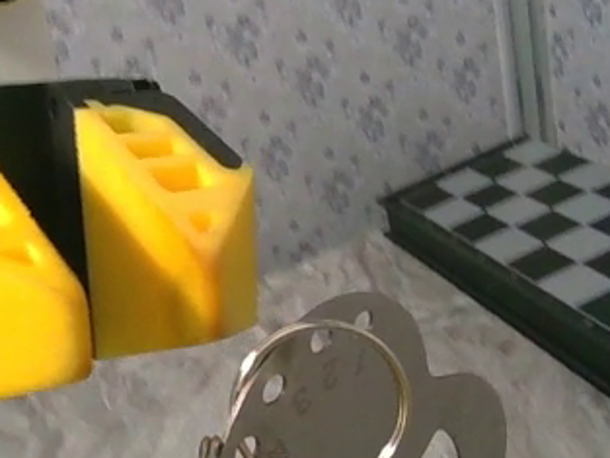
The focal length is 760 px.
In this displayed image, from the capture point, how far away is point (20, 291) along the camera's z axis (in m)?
0.106

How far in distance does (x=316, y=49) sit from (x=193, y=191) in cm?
67.3

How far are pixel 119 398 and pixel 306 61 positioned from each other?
15.07 inches

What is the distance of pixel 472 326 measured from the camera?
2.149ft

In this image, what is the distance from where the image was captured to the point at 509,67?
2.900ft

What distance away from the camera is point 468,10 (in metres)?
0.844

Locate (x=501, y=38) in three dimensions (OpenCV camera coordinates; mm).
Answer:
(210, -206, 869)

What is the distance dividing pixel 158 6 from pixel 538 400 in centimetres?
46.7

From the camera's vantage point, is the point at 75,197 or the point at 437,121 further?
the point at 437,121

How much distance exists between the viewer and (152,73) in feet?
2.370

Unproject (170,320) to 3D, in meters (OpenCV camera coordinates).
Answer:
(-0.024, 0.016, 0.134)

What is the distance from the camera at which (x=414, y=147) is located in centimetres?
87.9

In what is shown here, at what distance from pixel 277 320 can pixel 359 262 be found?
112 millimetres

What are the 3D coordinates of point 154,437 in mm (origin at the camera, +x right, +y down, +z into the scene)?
(-124, 173, 614)

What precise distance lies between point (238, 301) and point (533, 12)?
79.7cm

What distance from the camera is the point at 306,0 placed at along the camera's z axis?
0.765m

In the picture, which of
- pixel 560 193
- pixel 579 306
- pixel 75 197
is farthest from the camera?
pixel 560 193

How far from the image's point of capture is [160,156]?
156mm

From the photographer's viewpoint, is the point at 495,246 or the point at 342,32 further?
the point at 342,32

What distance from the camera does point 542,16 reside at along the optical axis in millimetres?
847

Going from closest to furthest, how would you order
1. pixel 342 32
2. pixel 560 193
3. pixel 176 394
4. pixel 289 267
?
1. pixel 176 394
2. pixel 560 193
3. pixel 342 32
4. pixel 289 267

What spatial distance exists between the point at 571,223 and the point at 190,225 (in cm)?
60.3

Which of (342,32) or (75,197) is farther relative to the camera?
(342,32)
